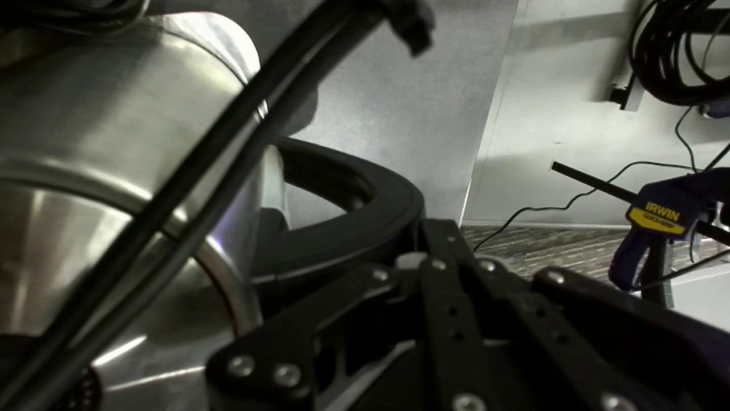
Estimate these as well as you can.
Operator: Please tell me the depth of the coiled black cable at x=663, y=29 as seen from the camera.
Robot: 50.6 centimetres
